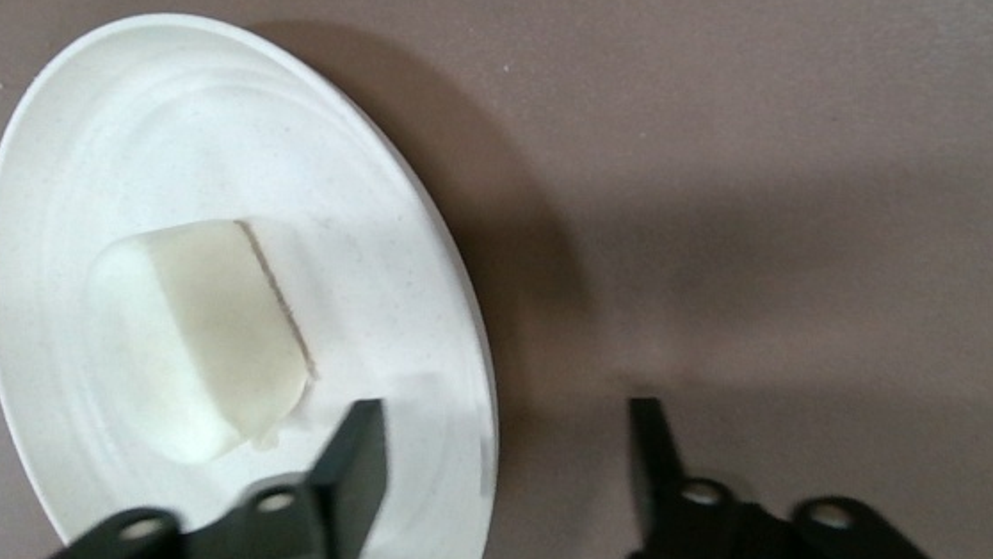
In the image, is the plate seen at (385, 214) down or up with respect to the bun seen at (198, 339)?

Up.

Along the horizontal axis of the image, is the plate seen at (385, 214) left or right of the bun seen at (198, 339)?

Right.

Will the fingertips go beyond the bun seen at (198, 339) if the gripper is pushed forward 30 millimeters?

Yes.

